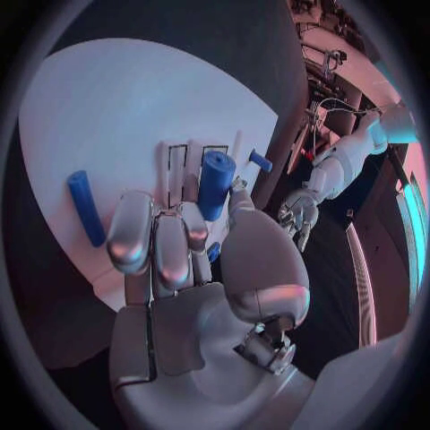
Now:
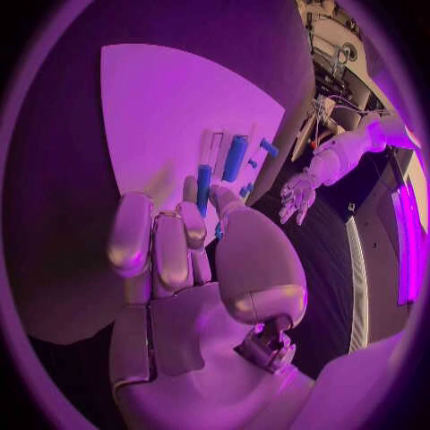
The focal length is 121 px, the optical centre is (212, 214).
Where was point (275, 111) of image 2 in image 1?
[268, 118]
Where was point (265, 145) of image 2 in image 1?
[256, 159]
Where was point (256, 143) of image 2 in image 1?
[244, 158]
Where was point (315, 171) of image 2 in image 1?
[317, 185]
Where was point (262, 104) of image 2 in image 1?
[249, 107]
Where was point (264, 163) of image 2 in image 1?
[257, 181]
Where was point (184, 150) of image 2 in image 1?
[132, 175]
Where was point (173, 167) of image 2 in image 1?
[120, 201]
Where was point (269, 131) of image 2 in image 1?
[262, 141]
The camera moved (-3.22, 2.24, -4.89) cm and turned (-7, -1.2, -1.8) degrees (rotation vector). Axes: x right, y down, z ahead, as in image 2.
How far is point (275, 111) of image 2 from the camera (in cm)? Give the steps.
Match in image 1: (268, 118)
Lens distortion: too large to triangulate
Estimated depth ≈ 22.6 cm
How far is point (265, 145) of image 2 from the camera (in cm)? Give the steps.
Match in image 1: (256, 159)
Lens distortion: too large to triangulate
Estimated depth ≈ 23.9 cm
